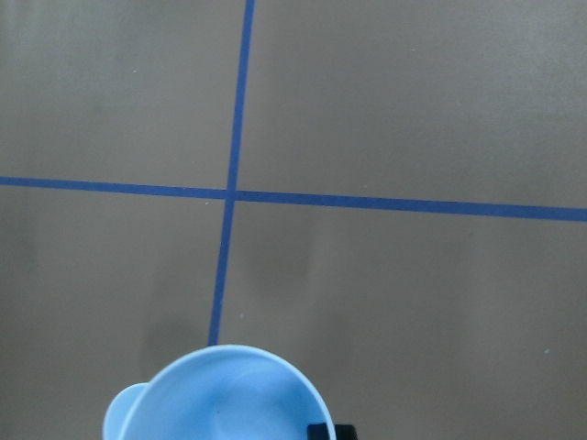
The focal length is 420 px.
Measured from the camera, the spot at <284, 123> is 403 millimeters away.
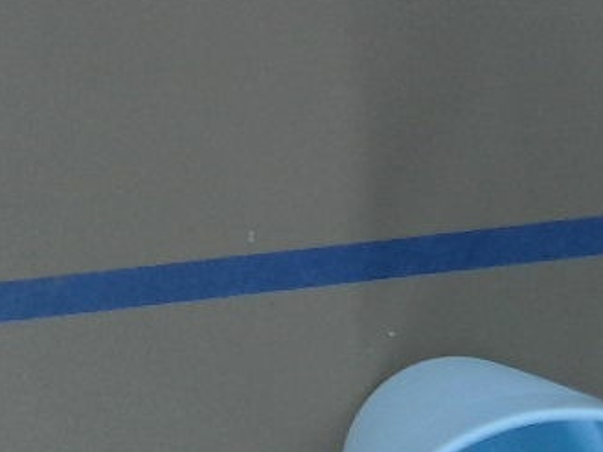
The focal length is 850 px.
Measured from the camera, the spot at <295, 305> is 220 millimeters away.
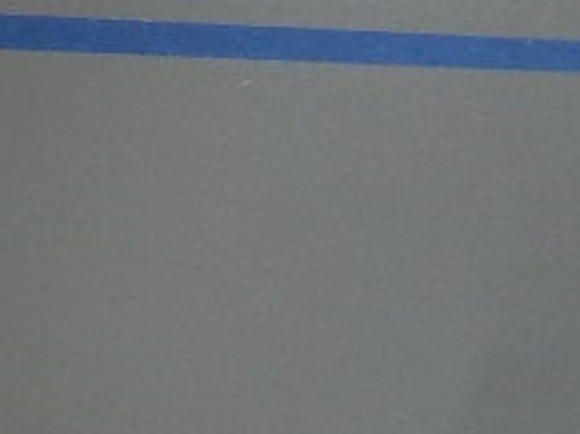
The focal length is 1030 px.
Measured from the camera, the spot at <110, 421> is 295 millimeters away.
